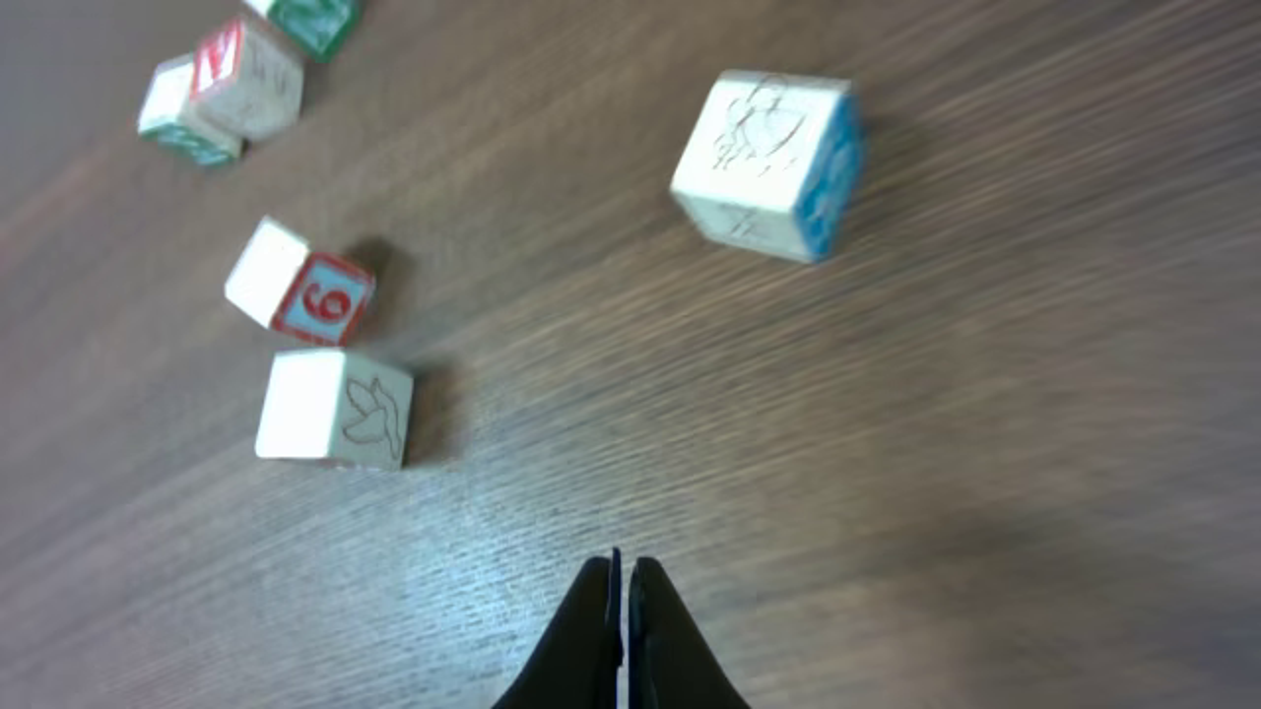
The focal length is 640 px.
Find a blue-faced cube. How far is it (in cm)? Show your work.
Location: (773, 156)
Endpoints: (748, 247), (789, 76)
Apparent size = sqrt((789 - 748)^2 + (247 - 76)^2) = 176 px
Actual size ≈ 3.9 cm
Depth = focal length * actual size / apparent size = 640 * 3.9 / 176 = 14.2 cm
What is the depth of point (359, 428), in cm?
18.2
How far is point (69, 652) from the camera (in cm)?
24.2
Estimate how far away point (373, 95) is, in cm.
25.9
